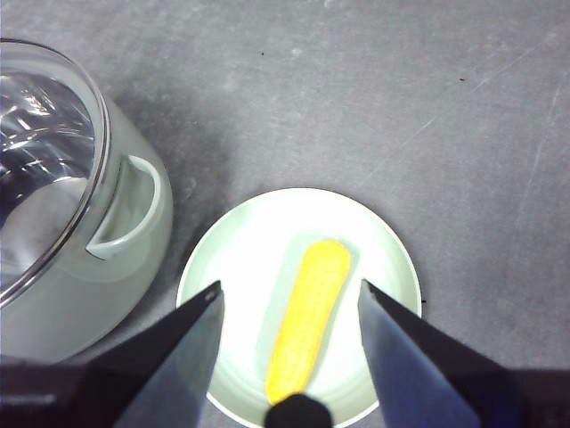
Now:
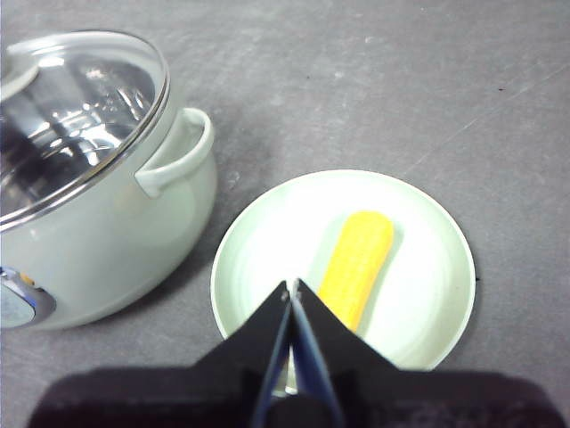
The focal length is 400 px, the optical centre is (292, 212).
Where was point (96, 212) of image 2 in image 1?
[51, 294]
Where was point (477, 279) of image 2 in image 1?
[424, 302]
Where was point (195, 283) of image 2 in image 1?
[160, 308]
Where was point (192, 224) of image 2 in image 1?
[152, 262]
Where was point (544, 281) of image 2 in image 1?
[483, 303]
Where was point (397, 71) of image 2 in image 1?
[358, 50]
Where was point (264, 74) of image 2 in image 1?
[214, 47]
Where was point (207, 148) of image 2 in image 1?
[158, 214]
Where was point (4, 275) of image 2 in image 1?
out of view
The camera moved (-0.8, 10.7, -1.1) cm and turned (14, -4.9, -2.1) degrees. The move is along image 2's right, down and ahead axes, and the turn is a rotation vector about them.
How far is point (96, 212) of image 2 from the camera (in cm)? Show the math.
Same point in image 1: (51, 294)
Lens distortion: small
With the camera's turn undone = (51, 294) rotated by (-14, 4.9, 2.1) degrees = (74, 388)
Parallax in y = 388 − 212 = 176 px
Pixels from centre = 388 − 212 = 176 px
Depth = (focal length × move down − pixels from centre × move ahead) ÷ parallax = (400 × 10.7 − 176 × (-1.1)) ÷ 176 = (4280 − (-193.6)) ÷ 176 = 4473.6 ÷ 176 = 25.4 cm
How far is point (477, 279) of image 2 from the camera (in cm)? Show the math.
Same point in image 1: (424, 302)
Lens distortion: small
With the camera's turn undone = (424, 302) rotated by (-14, 4.9, 2.1) degrees = (472, 425)
Parallax in y = 425 − 279 = 146 px
Pixels from centre = 425 − 212 = 213 px
Depth = (focal length × move down − pixels from centre × move ahead) ÷ parallax = (400 × 10.7 − 213 × (-1.1)) ÷ 146 = (4280 − (-234.3)) ÷ 146 = 4514.3 ÷ 146 = 30.9 cm
